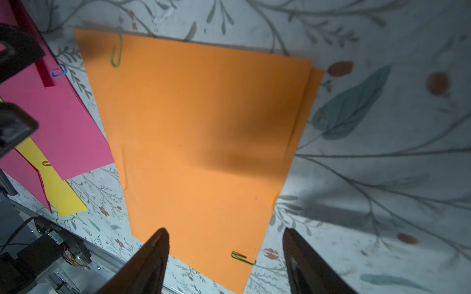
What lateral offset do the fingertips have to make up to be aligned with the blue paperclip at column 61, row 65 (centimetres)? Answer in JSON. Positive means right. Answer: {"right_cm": -14.1}
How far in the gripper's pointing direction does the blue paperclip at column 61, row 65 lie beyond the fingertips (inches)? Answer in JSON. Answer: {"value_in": 3.4}
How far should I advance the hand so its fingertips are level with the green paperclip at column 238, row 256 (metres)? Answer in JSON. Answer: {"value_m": 0.028}
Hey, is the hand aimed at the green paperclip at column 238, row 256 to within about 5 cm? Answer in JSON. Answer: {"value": false}
